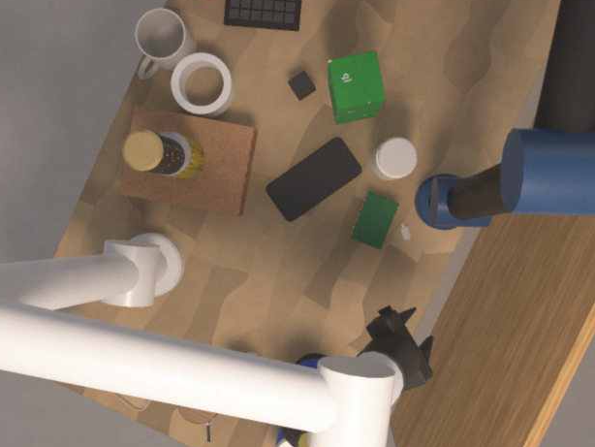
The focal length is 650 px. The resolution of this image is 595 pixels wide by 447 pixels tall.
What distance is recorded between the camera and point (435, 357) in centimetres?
171.8

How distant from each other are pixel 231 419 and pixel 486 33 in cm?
80.5

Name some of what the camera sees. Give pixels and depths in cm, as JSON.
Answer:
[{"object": "box", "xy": [356, 87], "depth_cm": 92.5}, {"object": "cube", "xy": [301, 85], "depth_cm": 109.2}, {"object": "jar", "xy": [393, 158], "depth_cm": 97.4}]

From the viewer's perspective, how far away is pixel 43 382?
195.0cm

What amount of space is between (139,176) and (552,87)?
2.354ft

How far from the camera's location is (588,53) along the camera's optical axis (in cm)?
55.4

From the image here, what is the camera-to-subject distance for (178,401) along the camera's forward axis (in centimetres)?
63.7

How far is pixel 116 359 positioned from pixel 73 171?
1.430m

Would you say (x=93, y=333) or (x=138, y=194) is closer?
(x=93, y=333)

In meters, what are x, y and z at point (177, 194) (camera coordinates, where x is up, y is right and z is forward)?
(0.049, -0.200, 1.084)

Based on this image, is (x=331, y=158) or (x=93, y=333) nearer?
(x=93, y=333)

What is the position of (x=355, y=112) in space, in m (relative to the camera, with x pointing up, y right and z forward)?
(0.173, 0.090, 1.014)

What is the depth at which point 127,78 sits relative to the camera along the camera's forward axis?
190.5cm

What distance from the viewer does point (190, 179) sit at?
1.082 meters

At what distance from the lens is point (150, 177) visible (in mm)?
1086

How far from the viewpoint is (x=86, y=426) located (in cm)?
194.8

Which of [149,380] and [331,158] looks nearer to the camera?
[149,380]

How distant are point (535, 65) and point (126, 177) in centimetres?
71.8
